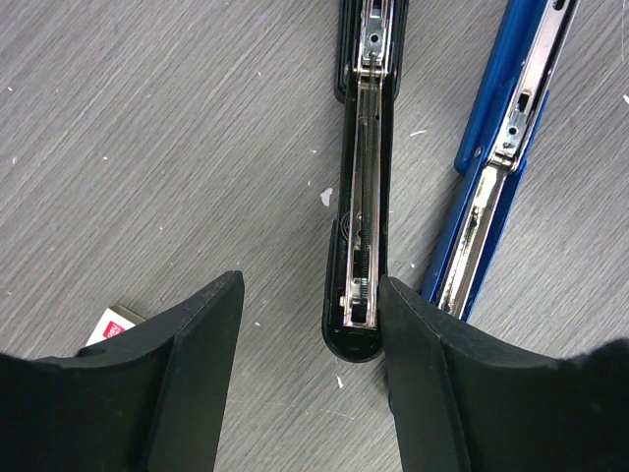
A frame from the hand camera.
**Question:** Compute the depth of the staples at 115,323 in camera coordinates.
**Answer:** Approx. 20.8 cm.

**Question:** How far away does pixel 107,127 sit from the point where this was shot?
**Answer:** Approx. 22.4 cm.

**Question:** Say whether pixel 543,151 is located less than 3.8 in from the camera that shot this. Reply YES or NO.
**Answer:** NO.

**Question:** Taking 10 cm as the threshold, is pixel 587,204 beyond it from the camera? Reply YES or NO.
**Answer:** YES.

